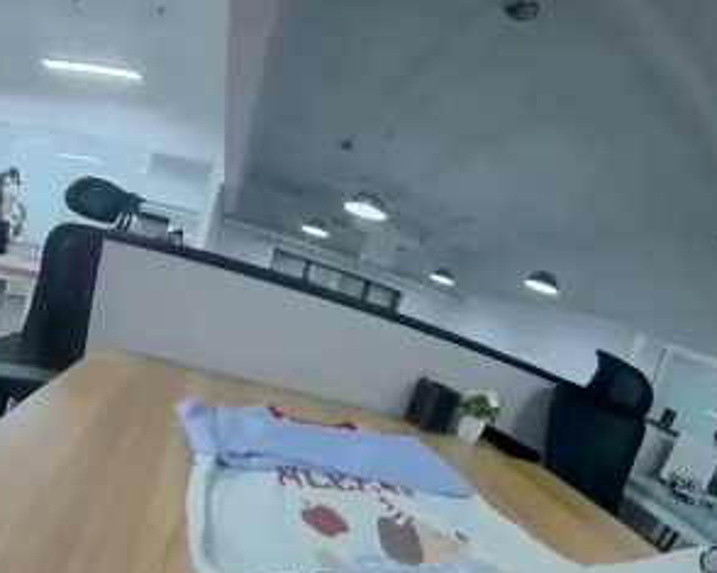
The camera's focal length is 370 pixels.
From where this photo was taken, how far away is pixel (320, 84)? I need it in inches. Format: JSON Answer: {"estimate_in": 167.9}
From where this photo was taken, how far away is pixel (354, 449)? I need it in inches. Format: JSON Answer: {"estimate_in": 21.7}
From where this photo was taken, how far away is pixel (464, 501)? I need it in inches. Format: JSON Answer: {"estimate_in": 20.6}
From where this photo was taken, how far away is pixel (379, 508)? I need it in inches. Format: JSON Answer: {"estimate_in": 16.5}
From where this photo was taken, how far away is pixel (157, 79)? I need it in inches. Format: JSON Answer: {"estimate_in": 173.1}
